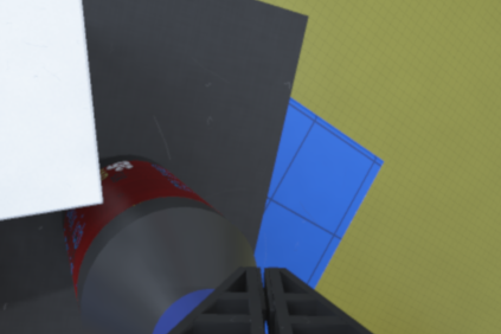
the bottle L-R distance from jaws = 3.3cm left
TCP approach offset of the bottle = 2.0cm
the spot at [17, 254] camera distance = 22.7cm
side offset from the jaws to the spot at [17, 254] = 10.7cm left
